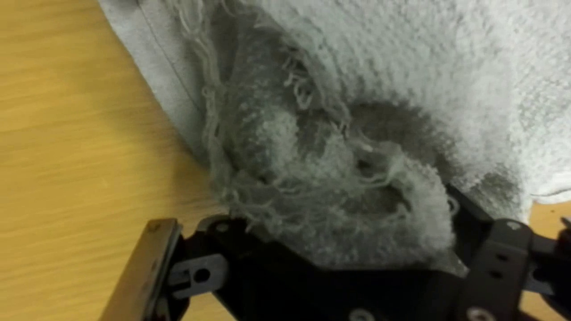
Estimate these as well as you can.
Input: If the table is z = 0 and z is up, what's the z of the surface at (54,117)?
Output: 0.0 centimeters
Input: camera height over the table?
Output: 16.4 centimeters
